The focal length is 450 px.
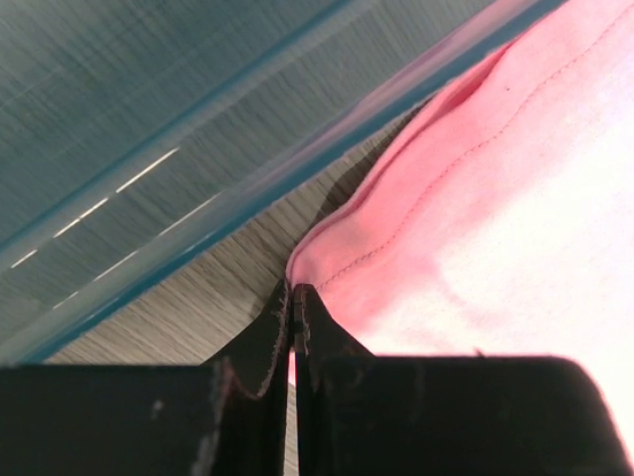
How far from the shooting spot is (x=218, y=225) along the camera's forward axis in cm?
13.7

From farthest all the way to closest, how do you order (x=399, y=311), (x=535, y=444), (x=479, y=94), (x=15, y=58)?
(x=399, y=311) > (x=479, y=94) > (x=15, y=58) > (x=535, y=444)

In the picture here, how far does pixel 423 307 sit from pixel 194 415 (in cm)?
14.0

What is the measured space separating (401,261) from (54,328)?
0.376 feet

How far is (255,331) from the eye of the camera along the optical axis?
0.10 metres

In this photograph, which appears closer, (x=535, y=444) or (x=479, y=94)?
(x=535, y=444)

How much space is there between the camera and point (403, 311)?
161 millimetres

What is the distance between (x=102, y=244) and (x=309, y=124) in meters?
0.07

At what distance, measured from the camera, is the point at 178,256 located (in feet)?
0.46

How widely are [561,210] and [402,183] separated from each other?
0.06m

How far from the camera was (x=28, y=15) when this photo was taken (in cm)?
10.5

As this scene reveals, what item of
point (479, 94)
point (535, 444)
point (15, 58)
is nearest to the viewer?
point (535, 444)

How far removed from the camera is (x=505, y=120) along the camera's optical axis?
0.14m

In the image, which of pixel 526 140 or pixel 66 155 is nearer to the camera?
pixel 66 155

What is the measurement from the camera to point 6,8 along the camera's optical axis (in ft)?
0.34

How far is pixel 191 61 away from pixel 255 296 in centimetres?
7.5

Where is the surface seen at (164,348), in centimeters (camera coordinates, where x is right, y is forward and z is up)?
(-5.2, 15.1, -3.8)

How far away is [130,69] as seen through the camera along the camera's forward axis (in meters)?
0.12

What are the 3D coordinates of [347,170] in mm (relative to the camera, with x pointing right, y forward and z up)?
(9, 139, 21)

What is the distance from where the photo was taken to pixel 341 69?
0.13 metres

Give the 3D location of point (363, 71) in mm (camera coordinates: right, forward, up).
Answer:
(13, 128, 47)

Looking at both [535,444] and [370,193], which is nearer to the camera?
[535,444]

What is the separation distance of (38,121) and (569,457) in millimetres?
131
